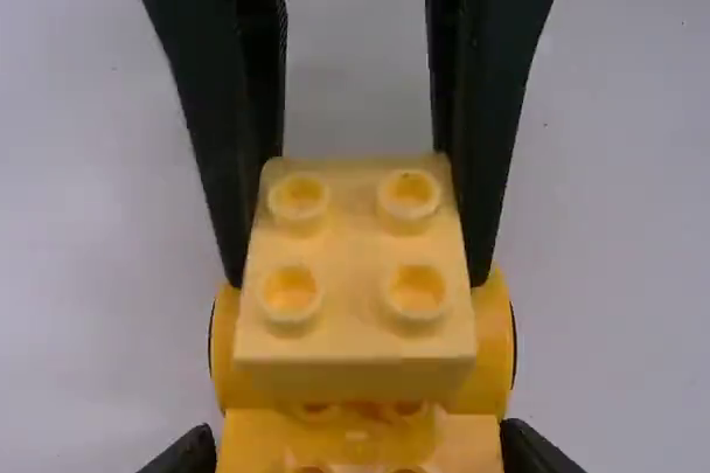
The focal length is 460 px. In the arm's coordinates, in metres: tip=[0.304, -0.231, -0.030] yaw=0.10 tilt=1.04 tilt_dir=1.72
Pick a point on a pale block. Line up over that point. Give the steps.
Pale block: at (354, 271)
Going straight down, the gripper lands at: (358, 447)
Offset right in the picture ≈ 0.003 m
Offset up in the picture ≈ 0.015 m
Picture right, in the arm's axes = (cos(yaw), sin(yaw)) = (cos(0.10), sin(0.10)) = (0.995, 0.100)
Picture up, in the arm's axes = (-sin(yaw), cos(yaw)) = (-0.100, 0.995)
Move = offset right × picture right + offset up × picture up = 0.003 × (0.995, 0.100) + 0.015 × (-0.100, 0.995) = (0.001, 0.015) m
Target = tip + move = (0.304, -0.231) + (0.001, 0.015) = (0.305, -0.216) m
Distance to move = √(0.001² + 0.015²) = 0.015 m
Lined up to begin with (within 0.02 m)? 0.015 < 0.02, so yes
